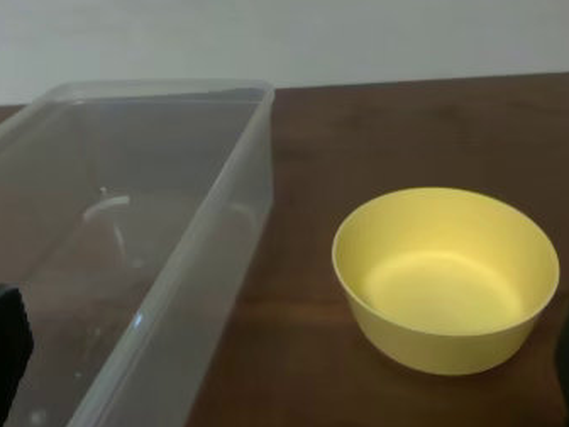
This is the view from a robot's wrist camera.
The distance from the fingertips to the container at [99, 205] is 39.6 centimeters.
Straight-line range from the fingertips to the yellow bowl at [446, 258]: 28.5 centimeters.
